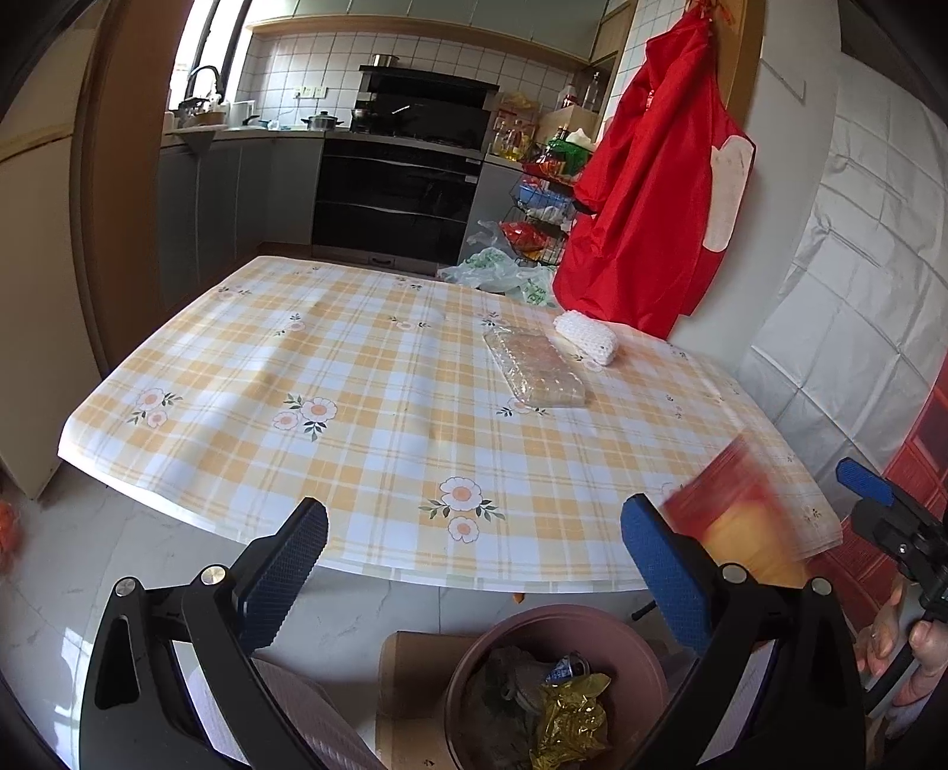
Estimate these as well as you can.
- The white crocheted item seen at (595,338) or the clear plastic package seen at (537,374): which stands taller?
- the white crocheted item
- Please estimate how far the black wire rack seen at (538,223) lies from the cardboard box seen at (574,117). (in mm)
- 618 millimeters
